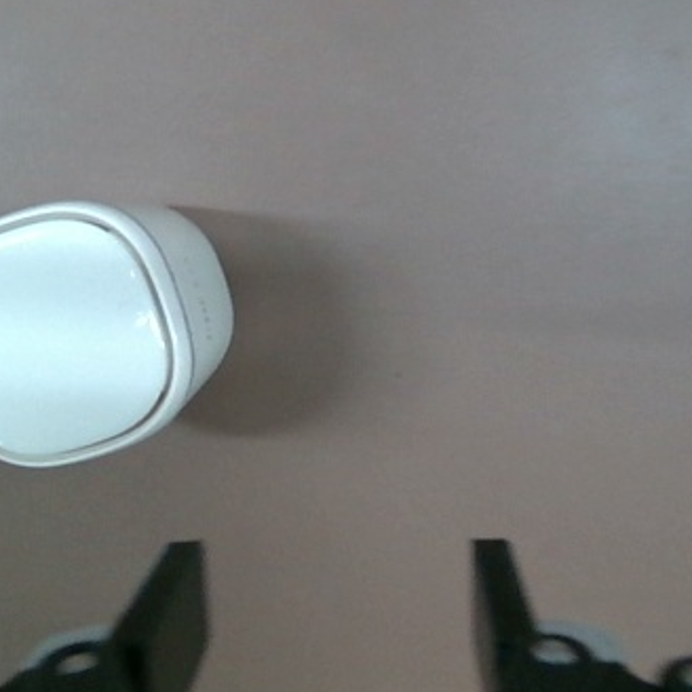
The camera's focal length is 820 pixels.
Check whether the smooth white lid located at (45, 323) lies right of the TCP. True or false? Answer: false
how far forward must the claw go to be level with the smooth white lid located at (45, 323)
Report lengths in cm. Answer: Around 25.2 cm to go.
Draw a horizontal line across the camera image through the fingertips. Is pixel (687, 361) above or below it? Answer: In the camera image, pixel (687, 361) is above the fingertips.
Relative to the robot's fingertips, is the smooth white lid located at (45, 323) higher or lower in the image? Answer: The smooth white lid located at (45, 323) is higher in the image.
